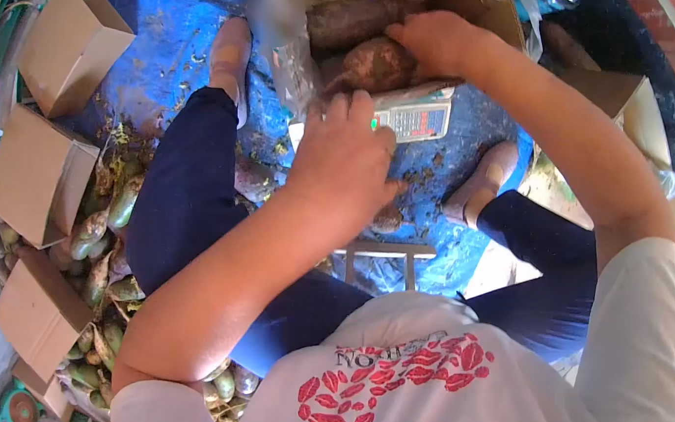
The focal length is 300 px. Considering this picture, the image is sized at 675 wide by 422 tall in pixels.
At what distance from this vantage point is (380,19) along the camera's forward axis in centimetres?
33.9

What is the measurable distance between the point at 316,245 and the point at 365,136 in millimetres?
93

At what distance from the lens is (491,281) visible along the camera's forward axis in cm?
76.5

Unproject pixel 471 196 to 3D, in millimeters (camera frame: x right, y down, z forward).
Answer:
(283, -33, 600)

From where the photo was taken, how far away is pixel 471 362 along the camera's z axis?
0.211 meters

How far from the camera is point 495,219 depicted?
1.801ft

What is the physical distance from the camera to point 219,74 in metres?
0.506

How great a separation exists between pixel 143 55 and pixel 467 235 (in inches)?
35.45

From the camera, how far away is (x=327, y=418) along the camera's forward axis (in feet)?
0.603

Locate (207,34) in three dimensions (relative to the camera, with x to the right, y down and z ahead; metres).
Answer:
(-0.280, -0.378, 0.524)

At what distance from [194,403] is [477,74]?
1.235ft

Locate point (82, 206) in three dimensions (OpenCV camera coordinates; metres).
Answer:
(-0.614, -0.018, 0.536)

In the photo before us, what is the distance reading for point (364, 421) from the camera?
18.6 centimetres

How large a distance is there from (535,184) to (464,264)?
28.3 centimetres

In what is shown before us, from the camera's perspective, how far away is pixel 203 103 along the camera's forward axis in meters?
0.392

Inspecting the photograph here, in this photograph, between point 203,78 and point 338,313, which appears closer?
point 338,313

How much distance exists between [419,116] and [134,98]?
64.1 centimetres

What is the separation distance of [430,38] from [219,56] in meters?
0.432

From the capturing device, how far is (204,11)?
49.9cm
